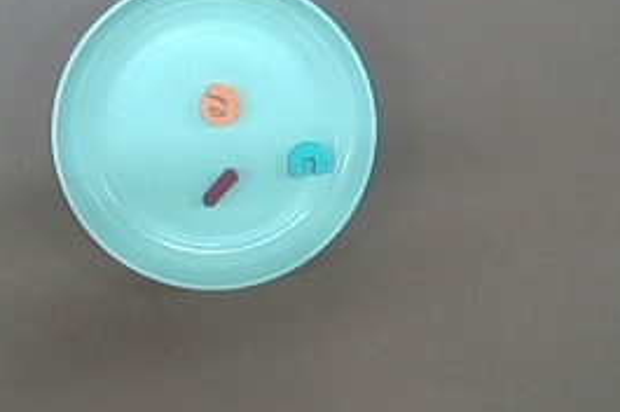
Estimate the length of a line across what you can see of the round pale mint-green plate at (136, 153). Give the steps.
Physical span ≈ 19.8 cm
Opposite edges: (52, 131), (375, 131)
Span in pixels = 375 - 52 = 323 px
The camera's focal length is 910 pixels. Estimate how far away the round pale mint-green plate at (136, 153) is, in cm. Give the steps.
Depth = focal length · physical span / span in pixels = 910 · 19.8 / 323 = 55.8 cm
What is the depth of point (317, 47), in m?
0.57
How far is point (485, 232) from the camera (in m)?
0.61
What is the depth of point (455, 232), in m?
0.60
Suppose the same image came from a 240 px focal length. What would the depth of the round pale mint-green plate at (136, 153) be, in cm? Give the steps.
Depth = focal length · physical span / span in pixels = 240 · 19.8 / 323 = 14.7 cm
